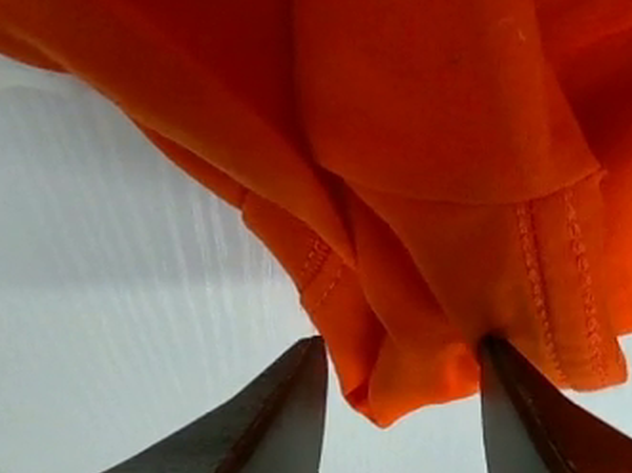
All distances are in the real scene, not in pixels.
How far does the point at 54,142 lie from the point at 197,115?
0.169 ft

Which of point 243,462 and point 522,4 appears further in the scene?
point 522,4

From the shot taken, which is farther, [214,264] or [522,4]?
[214,264]

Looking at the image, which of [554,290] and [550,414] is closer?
[550,414]

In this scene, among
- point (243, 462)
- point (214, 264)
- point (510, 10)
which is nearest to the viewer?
point (243, 462)

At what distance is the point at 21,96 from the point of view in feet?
0.50

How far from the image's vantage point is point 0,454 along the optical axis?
0.23m

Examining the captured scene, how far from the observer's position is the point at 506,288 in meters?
0.13

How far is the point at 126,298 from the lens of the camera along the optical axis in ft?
0.62

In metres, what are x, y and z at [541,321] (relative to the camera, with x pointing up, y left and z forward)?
(-0.015, -0.040, 0.129)

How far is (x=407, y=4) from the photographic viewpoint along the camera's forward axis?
0.11 m

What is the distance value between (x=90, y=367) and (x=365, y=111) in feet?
0.41

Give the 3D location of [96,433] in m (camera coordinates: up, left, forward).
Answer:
(-0.058, 0.063, 0.226)

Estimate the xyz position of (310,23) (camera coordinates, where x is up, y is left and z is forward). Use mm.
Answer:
(32, 1, 113)

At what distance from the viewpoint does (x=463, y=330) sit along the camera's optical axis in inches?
5.31

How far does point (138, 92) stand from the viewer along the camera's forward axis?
11.8 cm

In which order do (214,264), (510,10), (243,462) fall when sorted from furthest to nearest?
(214,264) → (510,10) → (243,462)

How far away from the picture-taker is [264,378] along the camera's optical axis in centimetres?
12.1

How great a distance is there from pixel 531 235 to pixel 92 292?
0.368 ft

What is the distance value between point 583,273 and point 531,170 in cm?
2.2

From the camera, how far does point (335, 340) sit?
157 mm

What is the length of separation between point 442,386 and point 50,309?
100 mm

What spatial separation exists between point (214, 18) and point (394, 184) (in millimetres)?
38
